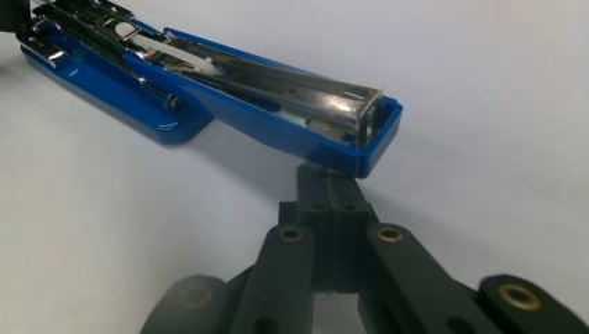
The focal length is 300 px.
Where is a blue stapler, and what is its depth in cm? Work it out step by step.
Location: (168, 80)
Endpoints: (175, 143), (209, 40)
Size in pixels = √((209 − 175)² + (143 − 40)²) = 108 px
Real size ≈ 4.7 cm
Distance from the camera = focal length × real size ÷ size in pixels = 300 × 4.7 ÷ 108 = 13.1 cm
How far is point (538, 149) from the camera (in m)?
0.129
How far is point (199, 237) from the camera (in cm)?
11.4
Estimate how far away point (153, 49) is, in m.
0.128
